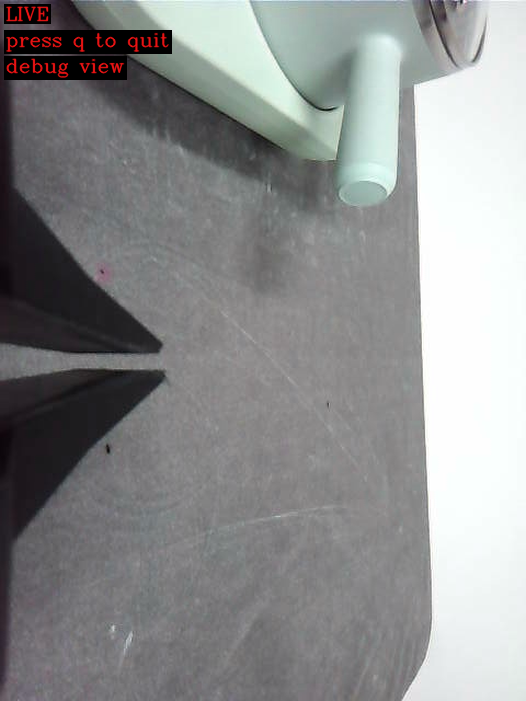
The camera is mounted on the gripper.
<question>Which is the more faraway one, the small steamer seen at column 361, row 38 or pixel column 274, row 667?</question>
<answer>pixel column 274, row 667</answer>
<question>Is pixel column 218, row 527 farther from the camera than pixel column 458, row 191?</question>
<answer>nope</answer>
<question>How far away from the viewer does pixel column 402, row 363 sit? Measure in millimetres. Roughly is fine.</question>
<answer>630 millimeters</answer>
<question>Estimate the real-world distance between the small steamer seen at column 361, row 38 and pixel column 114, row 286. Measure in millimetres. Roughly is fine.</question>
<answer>182 millimeters</answer>
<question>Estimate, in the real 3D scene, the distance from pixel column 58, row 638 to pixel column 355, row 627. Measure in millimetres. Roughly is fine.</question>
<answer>358 millimeters</answer>
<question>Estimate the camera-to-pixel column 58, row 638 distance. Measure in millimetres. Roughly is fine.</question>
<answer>229 millimeters</answer>
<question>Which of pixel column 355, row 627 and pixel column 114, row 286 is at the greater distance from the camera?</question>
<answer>pixel column 355, row 627</answer>
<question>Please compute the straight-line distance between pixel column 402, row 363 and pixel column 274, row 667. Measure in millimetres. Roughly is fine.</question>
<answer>380 millimeters</answer>
